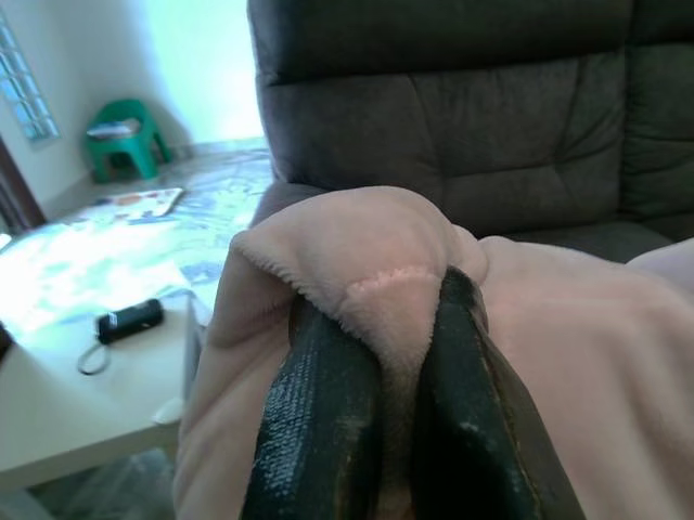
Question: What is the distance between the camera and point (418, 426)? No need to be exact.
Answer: It's roughly 6 cm from the lens.

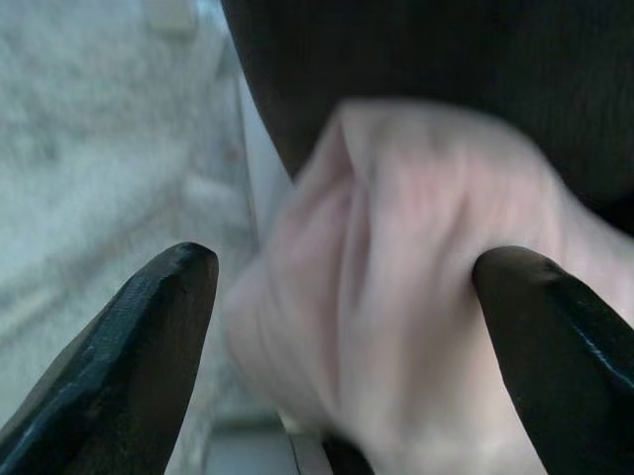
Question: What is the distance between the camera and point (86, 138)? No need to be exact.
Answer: It's roughly 44 cm from the lens.

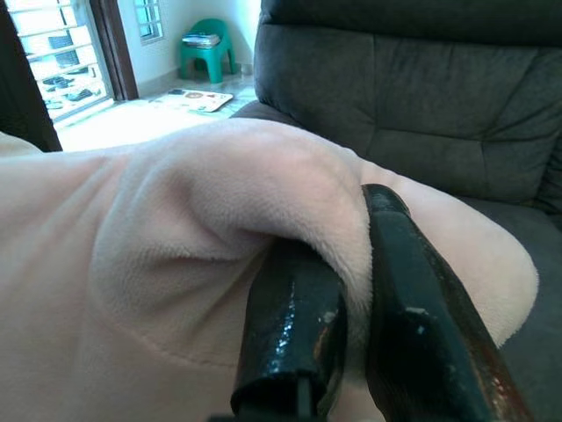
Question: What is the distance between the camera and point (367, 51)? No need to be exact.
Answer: It's roughly 77 cm from the lens.

